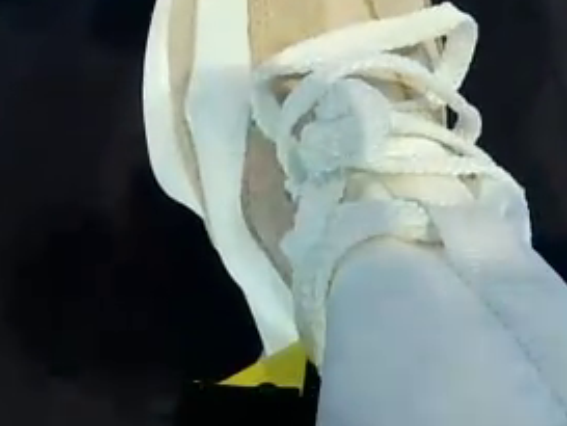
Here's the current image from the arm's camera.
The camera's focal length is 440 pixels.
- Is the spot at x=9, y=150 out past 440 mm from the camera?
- Nope
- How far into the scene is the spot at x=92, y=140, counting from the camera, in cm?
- 24.1 cm
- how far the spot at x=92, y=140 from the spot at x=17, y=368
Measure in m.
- 0.156 m
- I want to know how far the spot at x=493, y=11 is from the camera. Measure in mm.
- 260 mm
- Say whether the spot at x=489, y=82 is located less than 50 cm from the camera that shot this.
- Yep
